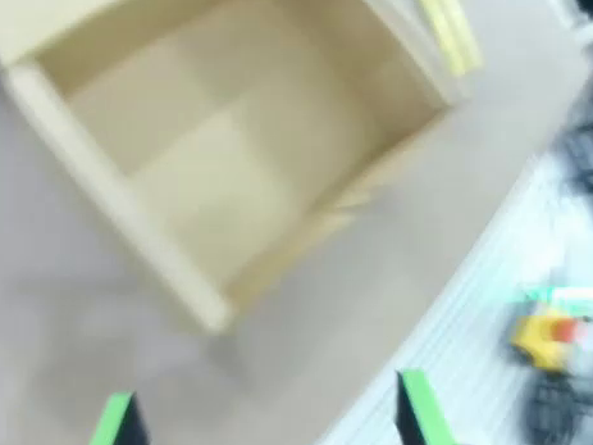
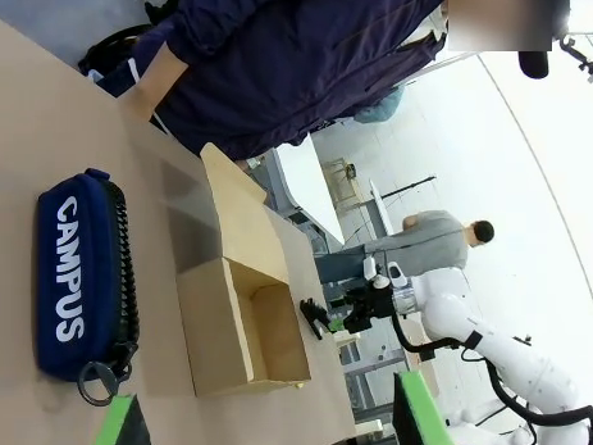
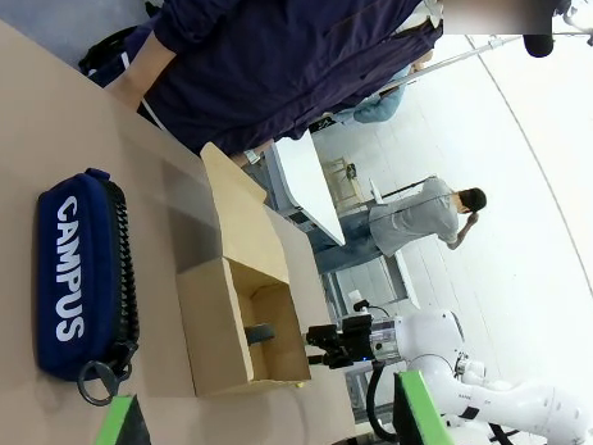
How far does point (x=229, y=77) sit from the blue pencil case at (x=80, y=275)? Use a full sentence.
Between the blue pencil case at (x=80, y=275) and point (x=229, y=77), the distance is 19.0 inches.

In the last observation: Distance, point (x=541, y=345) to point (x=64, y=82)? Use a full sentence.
Taking depth into account, point (x=541, y=345) and point (x=64, y=82) are 166.2 inches apart.

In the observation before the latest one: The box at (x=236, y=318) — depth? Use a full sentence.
The picture puts the box at (x=236, y=318) at a depth of 24.1 inches.

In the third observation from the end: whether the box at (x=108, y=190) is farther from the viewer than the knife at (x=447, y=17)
No.

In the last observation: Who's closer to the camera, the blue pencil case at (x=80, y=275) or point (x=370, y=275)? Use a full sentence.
The nearer to the camera, of the blue pencil case at (x=80, y=275) and point (x=370, y=275), is the blue pencil case at (x=80, y=275).

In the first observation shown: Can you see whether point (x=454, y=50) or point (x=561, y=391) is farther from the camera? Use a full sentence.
Of point (x=454, y=50) and point (x=561, y=391), the one sitting further away is point (x=561, y=391).

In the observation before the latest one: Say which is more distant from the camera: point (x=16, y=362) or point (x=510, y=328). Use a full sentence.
For point (x=16, y=362) versus point (x=510, y=328), the deeper object is point (x=510, y=328).

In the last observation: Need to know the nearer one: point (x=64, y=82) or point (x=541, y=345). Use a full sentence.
Between point (x=64, y=82) and point (x=541, y=345), the one more in the foreground is point (x=64, y=82).

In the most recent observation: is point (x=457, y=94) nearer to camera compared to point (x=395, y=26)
No.

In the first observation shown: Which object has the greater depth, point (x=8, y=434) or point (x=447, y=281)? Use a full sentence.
Comparing point (x=447, y=281) and point (x=8, y=434), the more distant object is point (x=447, y=281).

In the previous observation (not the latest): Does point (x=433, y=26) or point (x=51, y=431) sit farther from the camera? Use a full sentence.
When point (x=433, y=26) and point (x=51, y=431) are compared by camera distance, the farther is point (x=433, y=26).

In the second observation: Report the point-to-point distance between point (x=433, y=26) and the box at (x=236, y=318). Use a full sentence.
The vector from point (x=433, y=26) to the box at (x=236, y=318) has a length of 26.3 inches.

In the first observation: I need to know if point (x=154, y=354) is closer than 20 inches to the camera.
Yes.

